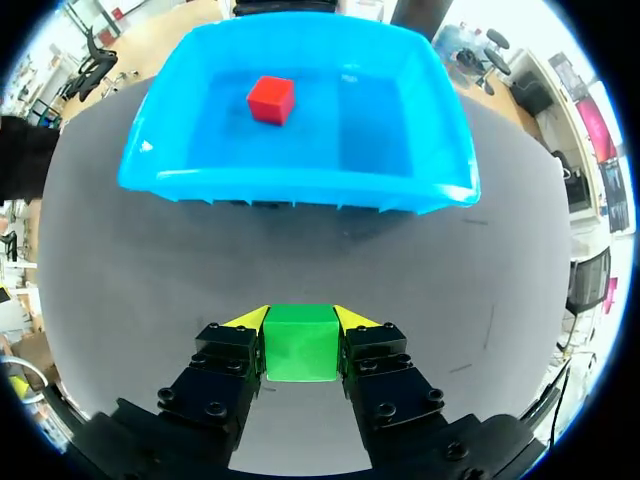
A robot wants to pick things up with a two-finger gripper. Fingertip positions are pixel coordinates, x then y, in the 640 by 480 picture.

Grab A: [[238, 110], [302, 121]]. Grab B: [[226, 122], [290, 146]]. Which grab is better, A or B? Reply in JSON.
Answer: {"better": "A", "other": "misses"}

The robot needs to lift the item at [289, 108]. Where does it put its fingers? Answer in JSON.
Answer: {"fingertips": [[237, 126], [308, 91]]}

